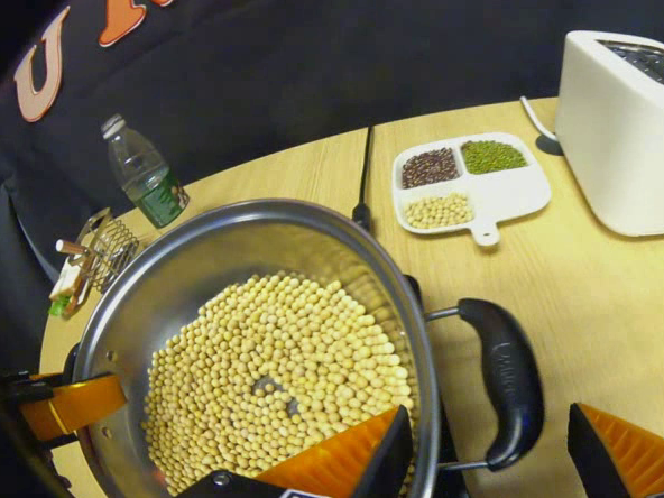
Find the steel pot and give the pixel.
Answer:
(509, 384)

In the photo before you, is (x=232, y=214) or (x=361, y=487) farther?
(x=232, y=214)

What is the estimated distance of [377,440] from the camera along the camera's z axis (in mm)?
121

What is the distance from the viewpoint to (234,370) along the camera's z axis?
0.221m

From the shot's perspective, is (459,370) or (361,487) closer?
(361,487)

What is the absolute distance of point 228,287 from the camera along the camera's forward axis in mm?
261

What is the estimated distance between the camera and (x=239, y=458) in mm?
178

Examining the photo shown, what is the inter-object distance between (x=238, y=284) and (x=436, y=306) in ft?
0.477

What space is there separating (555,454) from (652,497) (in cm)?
12.3

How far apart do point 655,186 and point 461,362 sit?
0.188 meters

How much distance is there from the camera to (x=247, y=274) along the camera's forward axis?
0.842 feet

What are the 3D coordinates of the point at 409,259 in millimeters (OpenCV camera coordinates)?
(60, 9, 273)

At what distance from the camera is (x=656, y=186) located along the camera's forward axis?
0.158m

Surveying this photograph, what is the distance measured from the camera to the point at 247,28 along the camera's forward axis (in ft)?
1.420

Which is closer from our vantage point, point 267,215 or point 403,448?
point 403,448

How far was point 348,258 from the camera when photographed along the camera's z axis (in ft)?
0.625

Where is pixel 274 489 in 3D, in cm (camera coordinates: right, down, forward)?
(-2.6, 7.4, 8.1)

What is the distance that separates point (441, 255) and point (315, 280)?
0.100 m
